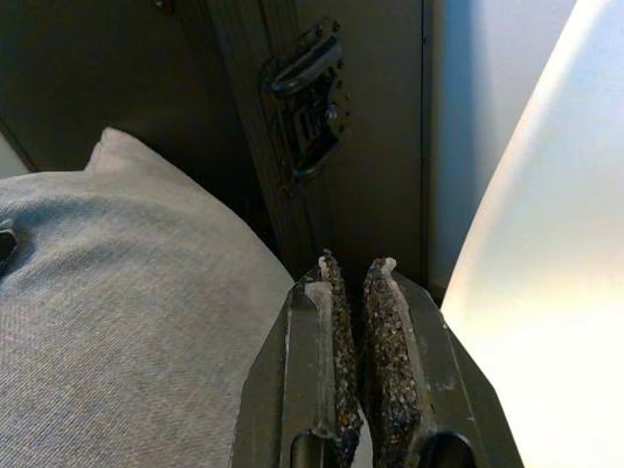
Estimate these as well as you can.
What depth would a depth sensor at the camera report for the spot at pixel column 22, row 140 in millimeters? Answer in a sentence. Answer: The camera sees the spot at pixel column 22, row 140 at a depth of 535 mm.
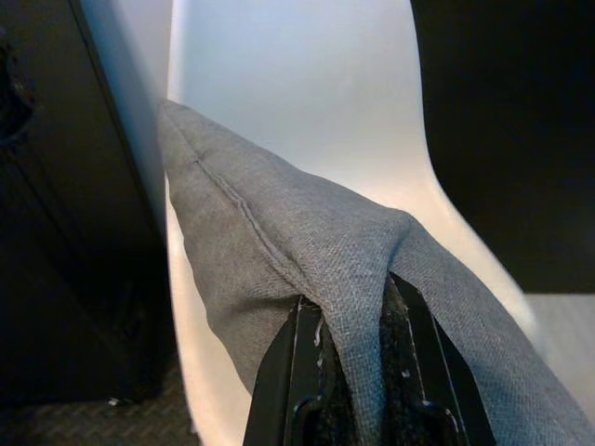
What depth would a depth sensor at the camera report for the spot at pixel column 304, row 69 in millimeters? Answer in a sentence. Answer: The camera sees the spot at pixel column 304, row 69 at a depth of 486 mm.
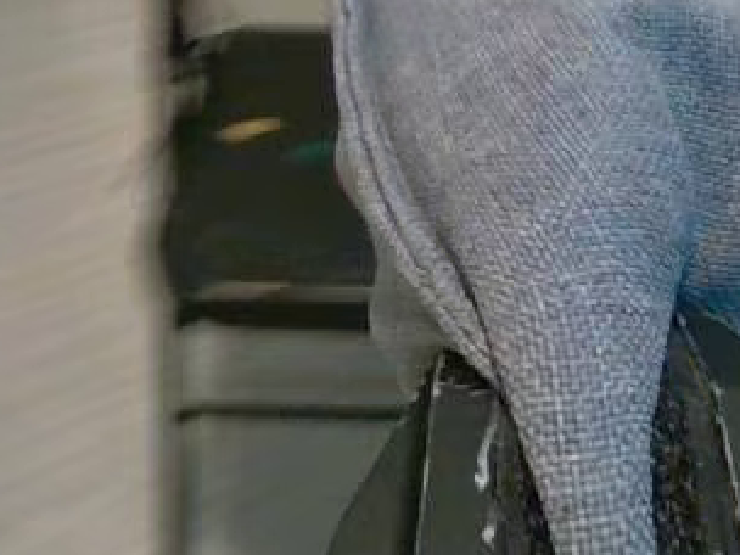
What depth would a depth sensor at the camera report for the spot at pixel column 174, row 239 in millimeters? Answer in a sentence. Answer: The camera sees the spot at pixel column 174, row 239 at a depth of 829 mm.
